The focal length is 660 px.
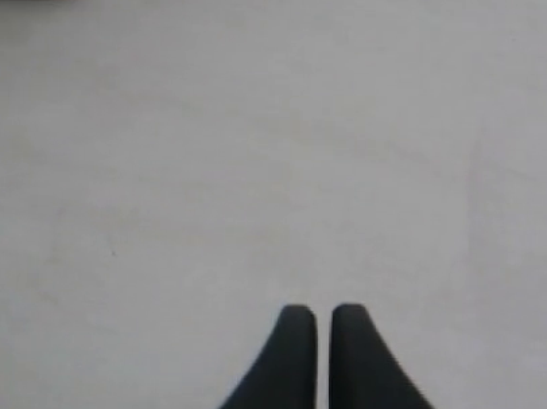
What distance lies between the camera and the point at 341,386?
9.1 centimetres

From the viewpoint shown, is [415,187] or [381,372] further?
[415,187]

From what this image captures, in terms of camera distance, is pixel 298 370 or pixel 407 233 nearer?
pixel 298 370

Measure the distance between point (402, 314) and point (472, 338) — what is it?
48 mm

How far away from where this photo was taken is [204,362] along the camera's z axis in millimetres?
422

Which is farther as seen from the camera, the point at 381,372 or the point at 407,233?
the point at 407,233

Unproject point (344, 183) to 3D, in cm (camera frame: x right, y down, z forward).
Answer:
(4.9, -1.4, 45.8)

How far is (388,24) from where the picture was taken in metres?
0.49

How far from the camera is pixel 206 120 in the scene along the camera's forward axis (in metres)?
0.47

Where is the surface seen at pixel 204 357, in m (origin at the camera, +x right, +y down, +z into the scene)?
(-0.042, 0.094, 0.423)

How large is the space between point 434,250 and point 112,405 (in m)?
0.23

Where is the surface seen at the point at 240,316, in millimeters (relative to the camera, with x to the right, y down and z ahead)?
(-21, 71, 431)

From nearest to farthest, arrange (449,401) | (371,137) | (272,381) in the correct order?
(272,381) < (449,401) < (371,137)

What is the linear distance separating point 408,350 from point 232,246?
0.436 feet

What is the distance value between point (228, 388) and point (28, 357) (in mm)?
120

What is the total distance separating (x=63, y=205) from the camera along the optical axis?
44.7 centimetres

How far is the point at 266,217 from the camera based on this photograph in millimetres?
449

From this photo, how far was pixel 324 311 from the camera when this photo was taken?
43.3 centimetres

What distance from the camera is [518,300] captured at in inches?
17.28

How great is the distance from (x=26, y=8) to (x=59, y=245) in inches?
6.83

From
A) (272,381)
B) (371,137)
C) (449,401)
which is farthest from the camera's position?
(371,137)

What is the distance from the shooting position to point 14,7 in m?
0.48

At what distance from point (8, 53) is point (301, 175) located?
21.9 cm
